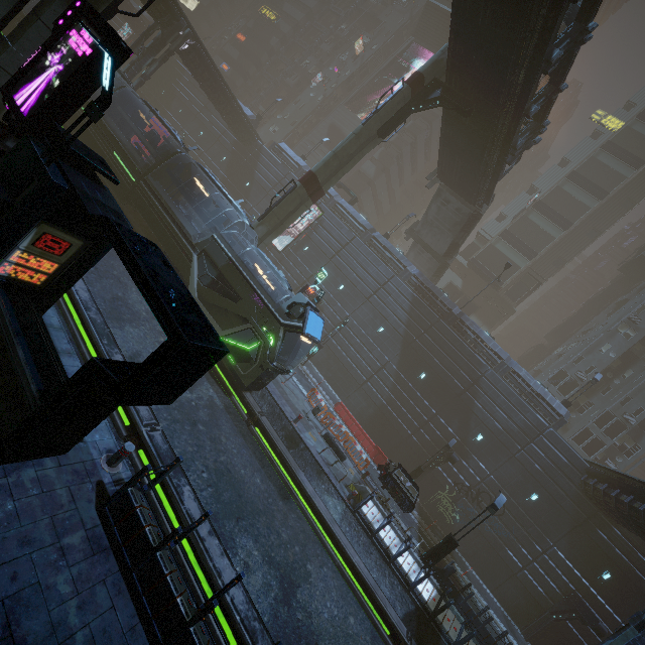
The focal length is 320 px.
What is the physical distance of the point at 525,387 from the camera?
27.0 m

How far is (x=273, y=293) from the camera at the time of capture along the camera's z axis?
56.6ft

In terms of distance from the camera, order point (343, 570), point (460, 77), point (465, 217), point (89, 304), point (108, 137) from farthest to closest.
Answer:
point (465, 217)
point (108, 137)
point (460, 77)
point (343, 570)
point (89, 304)

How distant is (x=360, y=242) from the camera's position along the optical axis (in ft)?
109

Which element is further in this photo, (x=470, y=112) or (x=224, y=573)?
(x=470, y=112)

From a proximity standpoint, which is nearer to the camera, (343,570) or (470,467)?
(343,570)

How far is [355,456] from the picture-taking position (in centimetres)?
2133

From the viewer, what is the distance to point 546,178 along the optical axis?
4856 cm

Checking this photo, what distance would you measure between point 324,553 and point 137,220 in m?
22.4

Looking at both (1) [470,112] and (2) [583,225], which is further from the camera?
(2) [583,225]

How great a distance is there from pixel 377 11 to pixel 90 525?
77.0 metres

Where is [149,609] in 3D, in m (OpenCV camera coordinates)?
(-2.79, 4.62, 5.20)

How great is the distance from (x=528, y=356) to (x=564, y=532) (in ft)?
117

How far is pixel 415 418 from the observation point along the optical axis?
28.4 m

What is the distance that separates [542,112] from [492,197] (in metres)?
8.02

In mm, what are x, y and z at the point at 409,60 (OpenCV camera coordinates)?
(16785, -50354, 62094)

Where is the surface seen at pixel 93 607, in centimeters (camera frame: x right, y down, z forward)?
(-343, 426, 482)

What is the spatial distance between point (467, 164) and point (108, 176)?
25.2 m

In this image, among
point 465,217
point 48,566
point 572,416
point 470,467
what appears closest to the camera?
point 48,566

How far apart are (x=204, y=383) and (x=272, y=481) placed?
16.9 feet

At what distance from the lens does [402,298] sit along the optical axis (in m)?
30.9

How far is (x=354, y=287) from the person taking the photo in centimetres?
3272

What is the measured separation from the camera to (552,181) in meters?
48.2
